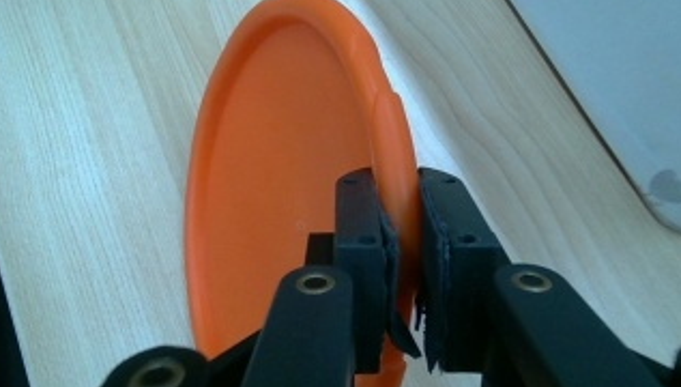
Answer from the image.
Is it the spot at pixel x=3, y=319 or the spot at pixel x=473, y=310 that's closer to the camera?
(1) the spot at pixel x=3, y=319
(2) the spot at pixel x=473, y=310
(2)
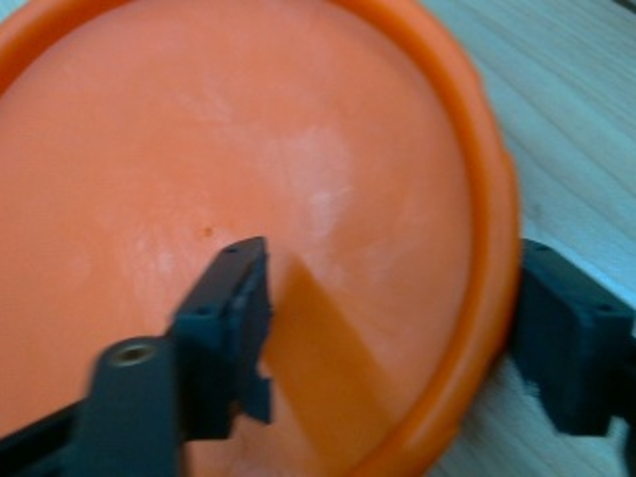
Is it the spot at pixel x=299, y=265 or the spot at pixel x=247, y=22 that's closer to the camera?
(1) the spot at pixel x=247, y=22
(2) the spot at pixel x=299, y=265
(2)
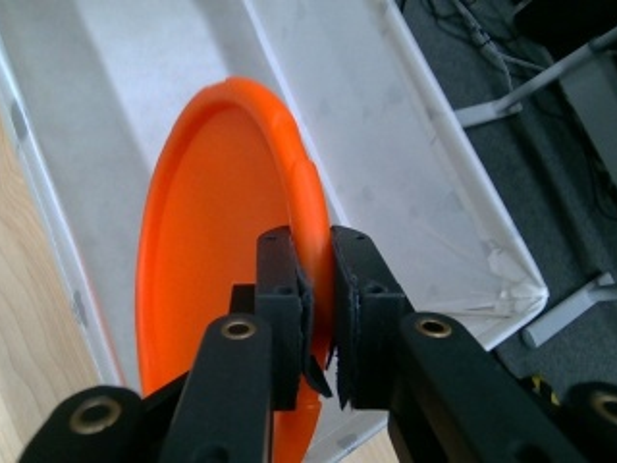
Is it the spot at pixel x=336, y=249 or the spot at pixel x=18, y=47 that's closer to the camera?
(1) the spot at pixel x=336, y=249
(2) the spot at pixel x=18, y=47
(1)
